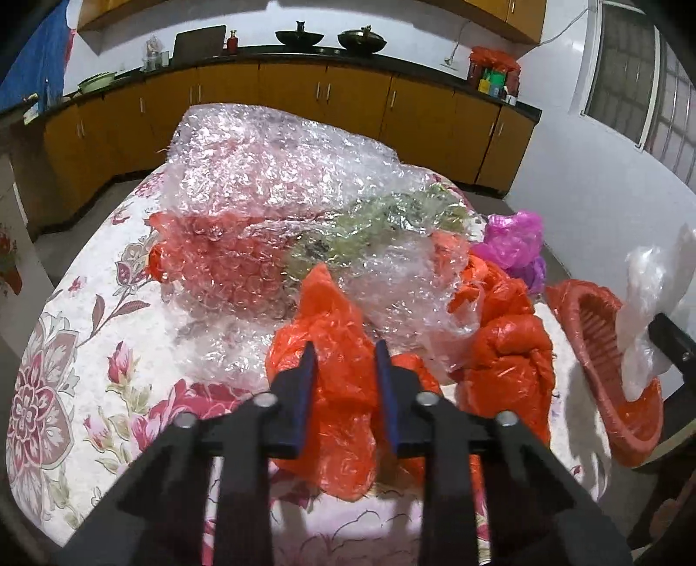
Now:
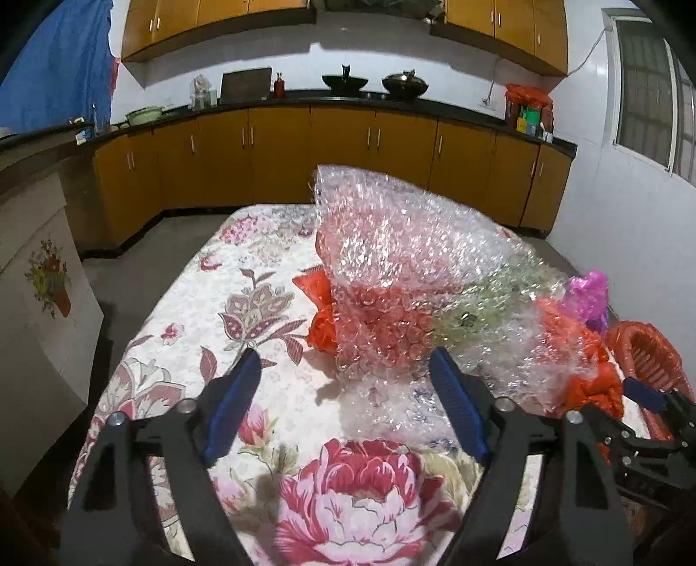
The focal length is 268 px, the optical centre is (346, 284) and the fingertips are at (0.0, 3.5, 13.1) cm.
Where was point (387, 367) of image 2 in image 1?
[221, 300]
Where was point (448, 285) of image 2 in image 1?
[297, 212]
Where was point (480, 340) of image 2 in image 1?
[332, 274]
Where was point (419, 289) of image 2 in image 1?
[261, 216]
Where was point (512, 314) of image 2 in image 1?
[387, 246]
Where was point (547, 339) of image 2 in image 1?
[429, 280]
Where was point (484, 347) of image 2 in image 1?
[338, 283]
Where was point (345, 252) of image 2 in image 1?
[186, 183]
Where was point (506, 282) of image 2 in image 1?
[372, 208]
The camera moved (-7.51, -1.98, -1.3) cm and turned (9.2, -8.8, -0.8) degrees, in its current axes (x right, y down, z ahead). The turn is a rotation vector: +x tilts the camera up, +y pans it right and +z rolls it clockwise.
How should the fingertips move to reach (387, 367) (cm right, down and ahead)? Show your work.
In image 1: (221, 300)
Lens distortion: too large to triangulate
Estimated depth ≈ 15.9 cm
Right of the camera ≈ 2.5 cm
Down from the camera ≈ 5.2 cm
From the fingertips = (right, down, depth) - fingertips = (2.5, 5.2, 15.9) - (0.0, 3.5, 13.1) = (2.5, 1.7, 2.8) cm
Is that point where the fingertips would close? no
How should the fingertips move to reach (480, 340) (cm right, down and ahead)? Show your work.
In image 1: (332, 274)
Lens distortion: too large to triangulate
Estimated depth ≈ 16.1 cm
Right of the camera ≈ 9.1 cm
Down from the camera ≈ 3.8 cm
From the fingertips = (right, down, depth) - fingertips = (9.1, 3.8, 16.1) - (0.0, 3.5, 13.1) = (9.1, 0.3, 3.0) cm
Is that point where the fingertips would close? no
